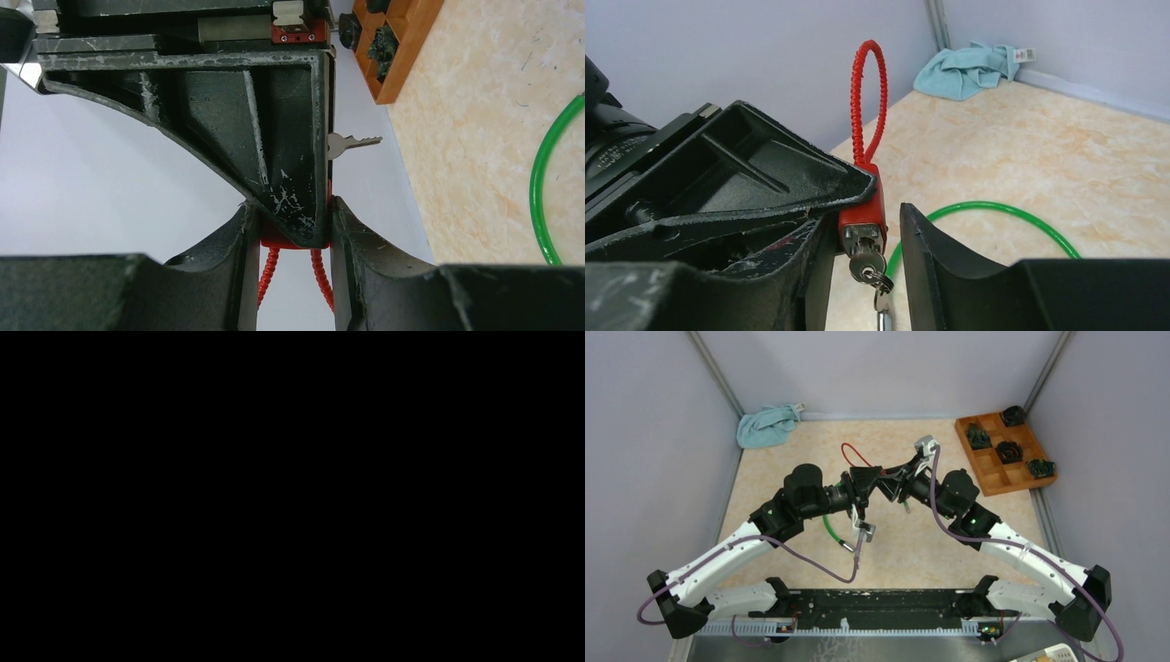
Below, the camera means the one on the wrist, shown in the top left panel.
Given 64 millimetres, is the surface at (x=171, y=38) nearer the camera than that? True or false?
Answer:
false
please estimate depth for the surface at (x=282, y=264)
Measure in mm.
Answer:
The surface at (x=282, y=264) sits about 657 millimetres away.
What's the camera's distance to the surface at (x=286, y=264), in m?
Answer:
I'd estimate 0.657 metres.
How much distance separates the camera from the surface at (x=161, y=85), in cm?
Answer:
I'd estimate 10.3 centimetres.
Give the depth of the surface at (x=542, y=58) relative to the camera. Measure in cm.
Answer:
It's 36.0 centimetres away.
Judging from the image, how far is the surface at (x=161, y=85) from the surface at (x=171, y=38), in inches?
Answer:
0.6 inches or so.
